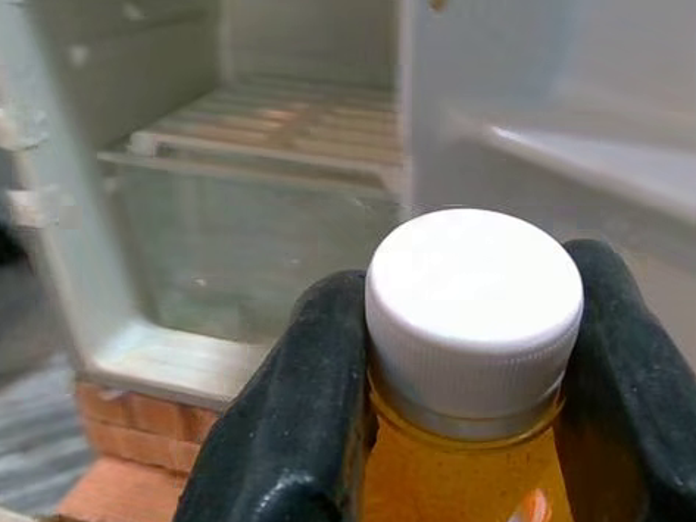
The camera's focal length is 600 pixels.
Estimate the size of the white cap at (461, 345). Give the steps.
Real span: about 3.2 cm
Edge pixels: (440, 433), (495, 213)
Span in the image = sqrt((495 - 440)^2 + (433 - 213)^2) = 227 px
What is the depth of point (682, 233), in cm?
22.9
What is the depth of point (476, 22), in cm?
26.6
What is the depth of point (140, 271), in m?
0.699
